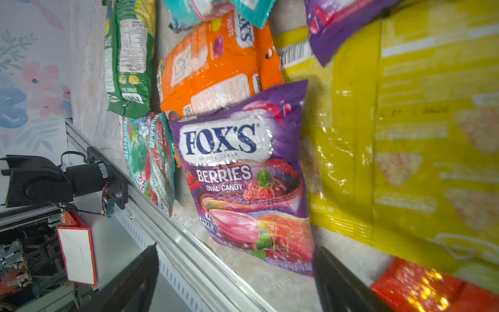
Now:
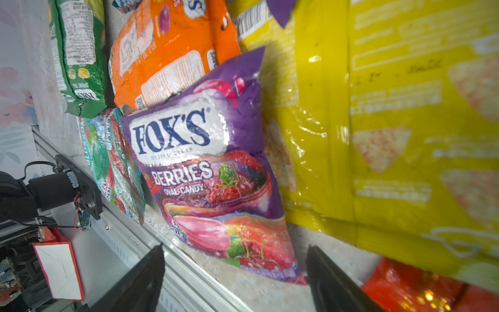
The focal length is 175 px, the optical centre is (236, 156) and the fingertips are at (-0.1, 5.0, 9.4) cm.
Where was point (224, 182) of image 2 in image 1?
[261, 184]
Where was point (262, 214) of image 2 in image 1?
[292, 213]
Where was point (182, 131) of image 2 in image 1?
[233, 140]
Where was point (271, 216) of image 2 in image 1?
[300, 215]
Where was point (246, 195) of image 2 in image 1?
[280, 196]
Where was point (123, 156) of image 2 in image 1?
[163, 154]
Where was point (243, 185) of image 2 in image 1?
[278, 187]
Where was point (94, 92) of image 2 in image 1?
[140, 96]
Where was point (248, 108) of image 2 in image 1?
[291, 127]
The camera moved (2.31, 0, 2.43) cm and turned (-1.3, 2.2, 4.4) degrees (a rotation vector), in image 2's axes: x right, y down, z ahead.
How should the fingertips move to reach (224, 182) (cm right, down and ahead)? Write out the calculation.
In image 1: (261, 184)
Lens distortion: small
With the camera's turn undone = (261, 184) rotated by (1.3, -2.2, -4.4) degrees = (256, 178)
Shift in x = 256 - 224 = 32 px
Pixels from centre = 256 - 236 = 20 px
Depth = (focal length * move right - pixels from centre * move ahead) / shift = (175 * 2.31 - 20 * 2.43) / 32 = (404.25 - 48.6) / 32 = 355.65 / 32 = 11.1 cm
Right of the camera: about -0.8 cm
Down from the camera: about 1.5 cm
Offset = (right, down, depth) - fingertips = (-0.8, 1.5, 11.1) - (-0.1, 5.0, 9.4) = (-0.7, -3.5, 1.7) cm
If I closed now, would that point be between the fingertips? no
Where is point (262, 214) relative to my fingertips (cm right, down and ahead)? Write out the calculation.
In image 1: (292, 213)
Lens distortion: small
With the camera's turn undone = (292, 213) rotated by (1.3, -2.2, -4.4) degrees = (288, 204)
Shift in x = 288 - 262 = 26 px
Pixels from centre = 288 - 236 = 52 px
Depth = (focal length * move right - pixels from centre * move ahead) / shift = (175 * 2.31 - 52 * 2.43) / 26 = (404.25 - 126.36) / 26 = 277.89 / 26 = 10.7 cm
Right of the camera: about 1.6 cm
Down from the camera: about 3.3 cm
Offset = (right, down, depth) - fingertips = (1.6, 3.3, 10.7) - (-0.1, 5.0, 9.4) = (1.7, -1.7, 1.3) cm
If I closed now, would that point be between the fingertips? no
